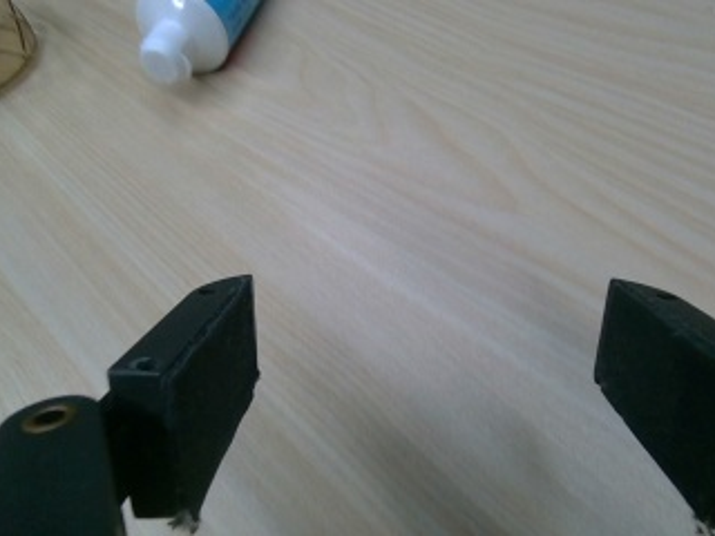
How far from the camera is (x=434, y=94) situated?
0.198m

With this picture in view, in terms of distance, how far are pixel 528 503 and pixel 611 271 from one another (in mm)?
75

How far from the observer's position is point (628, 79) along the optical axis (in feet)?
0.632

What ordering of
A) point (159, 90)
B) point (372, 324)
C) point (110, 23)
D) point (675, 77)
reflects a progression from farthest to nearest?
point (110, 23)
point (159, 90)
point (675, 77)
point (372, 324)

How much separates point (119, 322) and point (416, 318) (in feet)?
0.309

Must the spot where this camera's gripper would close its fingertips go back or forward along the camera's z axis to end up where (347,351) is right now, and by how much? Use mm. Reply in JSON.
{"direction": "forward", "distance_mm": 32}

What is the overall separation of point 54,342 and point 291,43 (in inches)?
6.28

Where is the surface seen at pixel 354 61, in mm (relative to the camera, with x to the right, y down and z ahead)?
(-1, -91, 215)

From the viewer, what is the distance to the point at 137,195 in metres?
0.185

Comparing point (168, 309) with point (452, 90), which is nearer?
point (168, 309)

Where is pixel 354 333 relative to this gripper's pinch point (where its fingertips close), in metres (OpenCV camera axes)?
(-0.015, 0.013, 0.035)

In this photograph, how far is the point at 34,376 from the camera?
0.494 ft

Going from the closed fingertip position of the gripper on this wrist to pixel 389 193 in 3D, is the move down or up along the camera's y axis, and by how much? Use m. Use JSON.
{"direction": "up", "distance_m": 0.033}

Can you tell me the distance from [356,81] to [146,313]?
12.6 centimetres

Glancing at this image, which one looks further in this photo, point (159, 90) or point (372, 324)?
point (159, 90)

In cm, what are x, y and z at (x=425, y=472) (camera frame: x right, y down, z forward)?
(1.8, 5.3, 12.4)

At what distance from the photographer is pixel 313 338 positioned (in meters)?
0.147

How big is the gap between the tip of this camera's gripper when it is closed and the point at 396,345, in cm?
3.5

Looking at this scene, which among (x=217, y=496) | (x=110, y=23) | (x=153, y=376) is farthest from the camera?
(x=110, y=23)

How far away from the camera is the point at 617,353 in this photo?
0.088 metres

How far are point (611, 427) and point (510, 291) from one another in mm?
46

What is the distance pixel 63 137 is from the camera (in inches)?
8.16

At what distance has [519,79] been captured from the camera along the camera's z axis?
0.652 ft

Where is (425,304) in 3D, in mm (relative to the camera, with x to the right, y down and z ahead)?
(21, 11, 149)

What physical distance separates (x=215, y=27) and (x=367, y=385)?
6.20 inches

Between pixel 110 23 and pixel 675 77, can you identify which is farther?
pixel 110 23

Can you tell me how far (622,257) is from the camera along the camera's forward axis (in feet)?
0.493
